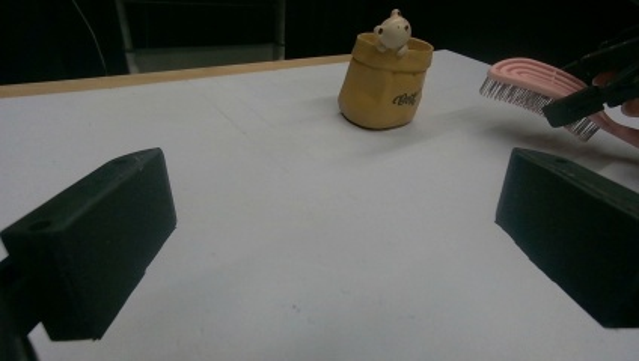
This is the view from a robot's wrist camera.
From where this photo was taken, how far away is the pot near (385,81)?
0.300 m
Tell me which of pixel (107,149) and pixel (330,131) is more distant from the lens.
pixel (330,131)
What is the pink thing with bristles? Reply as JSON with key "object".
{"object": "hairbrush"}
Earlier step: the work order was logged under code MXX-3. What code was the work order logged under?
The work order was logged under code MXX-3.
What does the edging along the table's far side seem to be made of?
It seems to be made of wood.
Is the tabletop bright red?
No, it's white or pale grey.
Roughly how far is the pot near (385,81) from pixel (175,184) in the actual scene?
0.199 m
